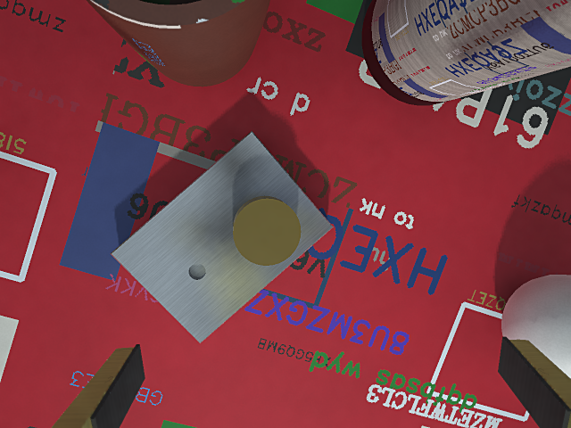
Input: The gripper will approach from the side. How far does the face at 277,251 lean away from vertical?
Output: ~90°
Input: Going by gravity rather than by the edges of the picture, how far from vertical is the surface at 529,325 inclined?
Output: ~14°
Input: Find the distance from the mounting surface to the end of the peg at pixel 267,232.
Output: ~0.014 m
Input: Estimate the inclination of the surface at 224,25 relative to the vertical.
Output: ~0°
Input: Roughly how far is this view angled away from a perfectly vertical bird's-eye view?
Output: ~10°
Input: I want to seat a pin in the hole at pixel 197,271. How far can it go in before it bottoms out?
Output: ~0.005 m
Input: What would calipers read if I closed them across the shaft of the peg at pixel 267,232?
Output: ~0.030 m
